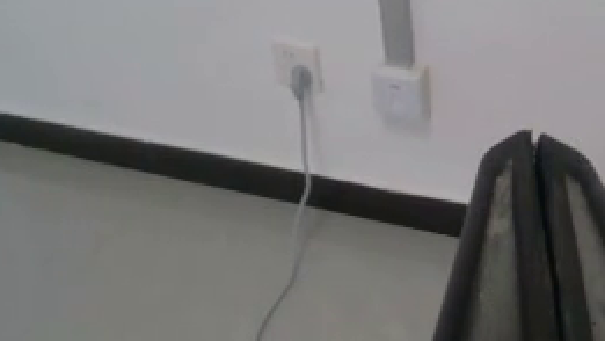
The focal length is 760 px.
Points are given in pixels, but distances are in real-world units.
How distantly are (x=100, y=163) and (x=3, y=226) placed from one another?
168mm

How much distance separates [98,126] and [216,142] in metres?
0.219

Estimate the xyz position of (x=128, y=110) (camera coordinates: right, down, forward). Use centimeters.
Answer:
(-25.7, -9.2, 124.6)

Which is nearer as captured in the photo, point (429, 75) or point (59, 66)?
point (429, 75)

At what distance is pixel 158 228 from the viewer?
1190 millimetres

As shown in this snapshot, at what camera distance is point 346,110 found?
3.391 ft

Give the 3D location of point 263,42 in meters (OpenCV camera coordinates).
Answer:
(-0.047, -0.167, 1.028)

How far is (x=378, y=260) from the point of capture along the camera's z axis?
1.067 meters

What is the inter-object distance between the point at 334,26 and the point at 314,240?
0.324 m

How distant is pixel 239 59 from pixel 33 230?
424 millimetres

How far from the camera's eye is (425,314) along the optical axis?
957 mm

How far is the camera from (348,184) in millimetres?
1110

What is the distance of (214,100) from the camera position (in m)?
1.144

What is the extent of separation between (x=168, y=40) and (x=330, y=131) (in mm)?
253

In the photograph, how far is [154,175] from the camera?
126.9 centimetres

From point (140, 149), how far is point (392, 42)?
1.697 ft

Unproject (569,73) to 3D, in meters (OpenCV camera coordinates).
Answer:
(0.305, -0.114, 0.836)

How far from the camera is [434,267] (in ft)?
3.373

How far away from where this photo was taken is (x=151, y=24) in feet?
3.620
